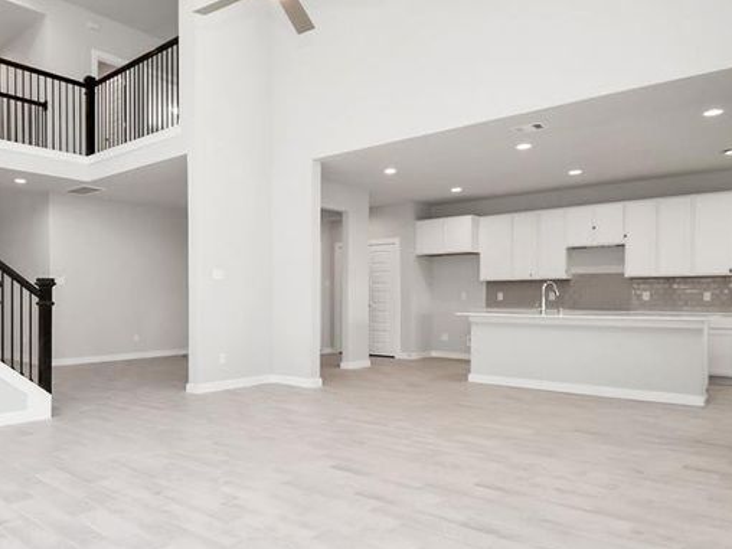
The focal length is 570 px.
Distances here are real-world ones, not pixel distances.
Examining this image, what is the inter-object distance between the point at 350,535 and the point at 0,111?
8.81 metres

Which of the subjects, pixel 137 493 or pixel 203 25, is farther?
pixel 203 25

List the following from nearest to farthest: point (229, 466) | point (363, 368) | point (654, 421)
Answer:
point (229, 466), point (654, 421), point (363, 368)

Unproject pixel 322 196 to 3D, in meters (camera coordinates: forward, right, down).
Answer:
(8.38, -0.70, -1.12)

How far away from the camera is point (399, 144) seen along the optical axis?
6368 millimetres

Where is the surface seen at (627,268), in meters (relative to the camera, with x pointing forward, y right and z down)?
(9.05, 3.61, -0.05)

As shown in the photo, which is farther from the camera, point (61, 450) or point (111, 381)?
point (111, 381)

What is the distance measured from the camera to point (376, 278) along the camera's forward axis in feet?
35.1

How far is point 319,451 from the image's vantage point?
388 cm

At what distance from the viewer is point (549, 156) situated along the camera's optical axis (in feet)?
24.5

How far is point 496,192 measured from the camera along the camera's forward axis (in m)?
10.0

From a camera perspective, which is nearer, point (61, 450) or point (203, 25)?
point (61, 450)

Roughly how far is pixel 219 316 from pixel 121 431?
2.34m

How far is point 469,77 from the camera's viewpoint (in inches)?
226

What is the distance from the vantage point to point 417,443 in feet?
14.0

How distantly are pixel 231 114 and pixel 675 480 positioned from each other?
18.0ft

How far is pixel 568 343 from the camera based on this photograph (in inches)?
283

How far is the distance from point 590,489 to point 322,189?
588 centimetres

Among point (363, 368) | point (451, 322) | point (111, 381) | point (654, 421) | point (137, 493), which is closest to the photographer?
point (137, 493)

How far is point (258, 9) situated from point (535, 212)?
527 centimetres

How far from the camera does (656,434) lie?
494 centimetres

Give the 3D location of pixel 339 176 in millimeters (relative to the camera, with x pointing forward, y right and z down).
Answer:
(8194, -438, -1367)

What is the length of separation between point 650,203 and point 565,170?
4.65 feet
